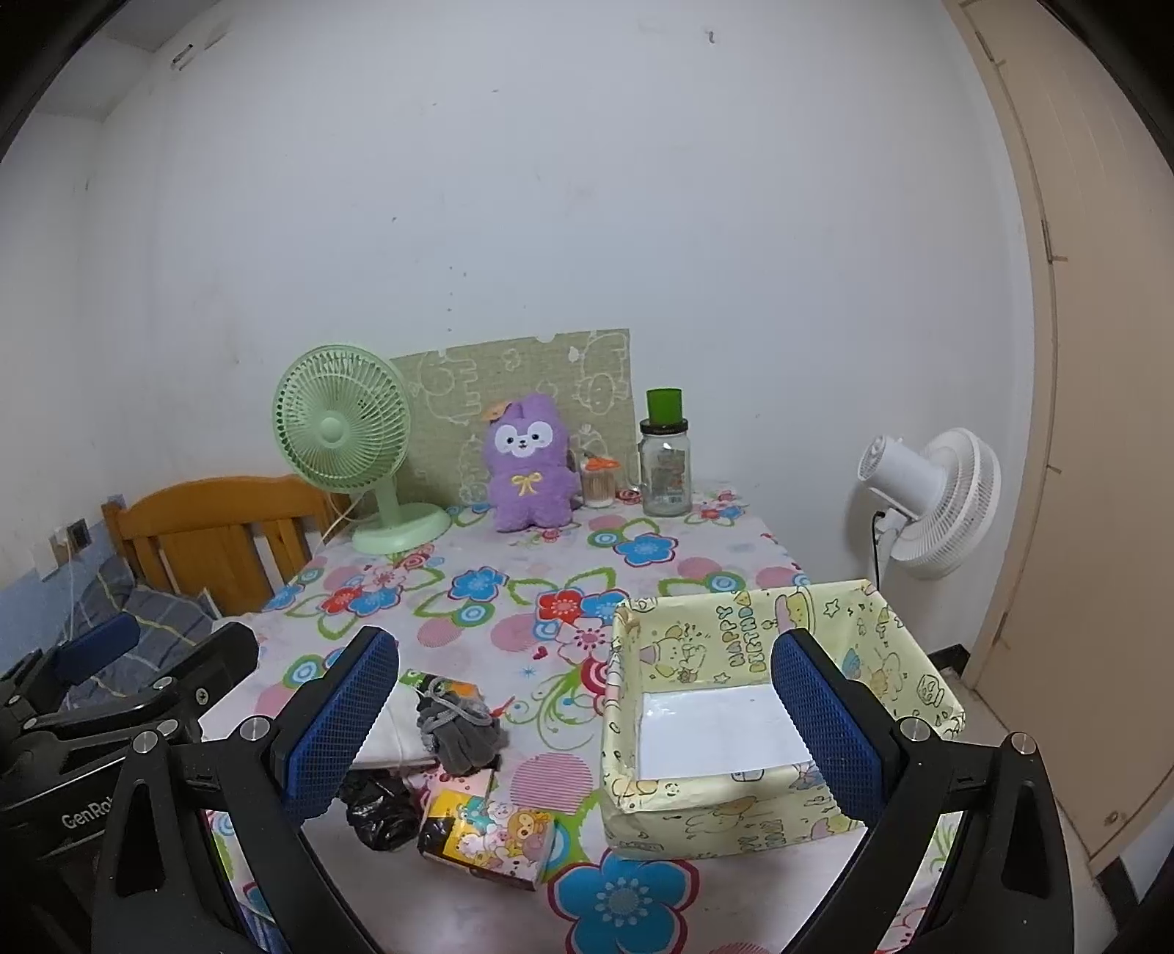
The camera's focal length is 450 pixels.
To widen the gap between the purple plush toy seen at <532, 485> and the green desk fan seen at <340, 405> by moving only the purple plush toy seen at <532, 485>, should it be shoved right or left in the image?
Right.
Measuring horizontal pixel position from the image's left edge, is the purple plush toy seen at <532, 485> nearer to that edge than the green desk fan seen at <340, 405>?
No.
